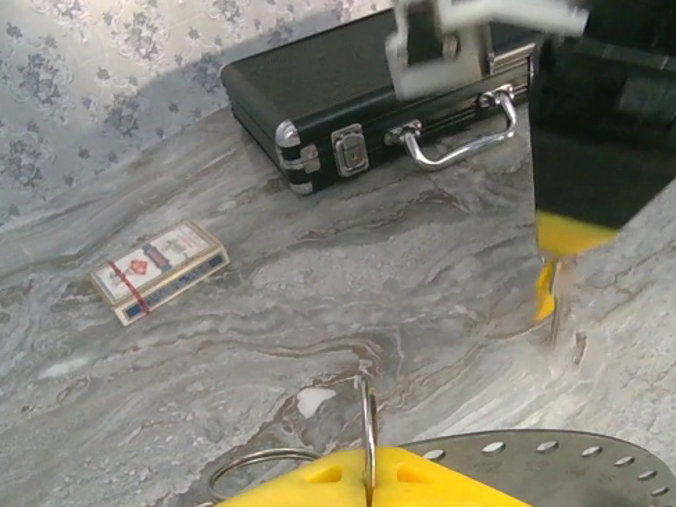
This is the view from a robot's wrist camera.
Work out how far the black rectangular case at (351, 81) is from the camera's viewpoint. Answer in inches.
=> 18.5 in
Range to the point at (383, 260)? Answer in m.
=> 0.380 m
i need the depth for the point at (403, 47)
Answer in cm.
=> 21.6 cm
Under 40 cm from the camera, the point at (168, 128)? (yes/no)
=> no
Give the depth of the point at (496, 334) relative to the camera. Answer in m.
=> 0.309 m
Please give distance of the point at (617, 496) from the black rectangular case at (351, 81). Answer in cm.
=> 41.0 cm
